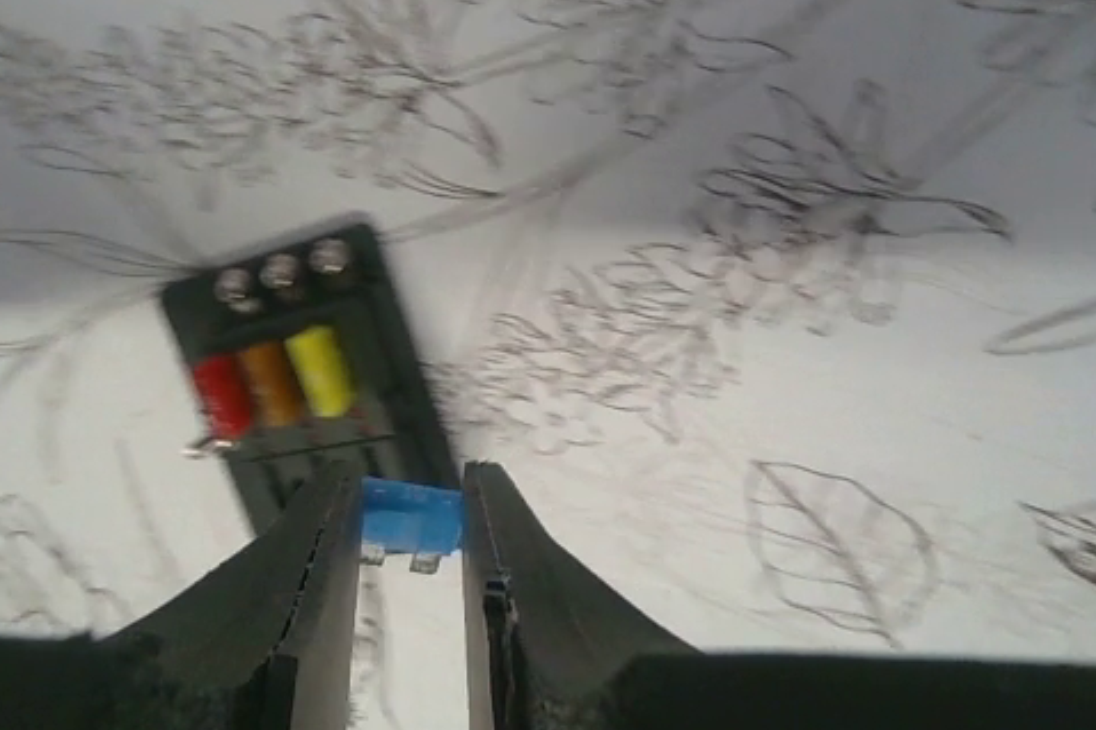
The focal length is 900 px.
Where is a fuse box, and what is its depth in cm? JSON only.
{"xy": [300, 383], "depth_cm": 20.8}
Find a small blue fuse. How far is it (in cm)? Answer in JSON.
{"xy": [415, 518], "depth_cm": 15.2}
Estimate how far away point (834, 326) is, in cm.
17.7
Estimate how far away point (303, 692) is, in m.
0.073
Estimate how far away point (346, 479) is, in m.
0.132
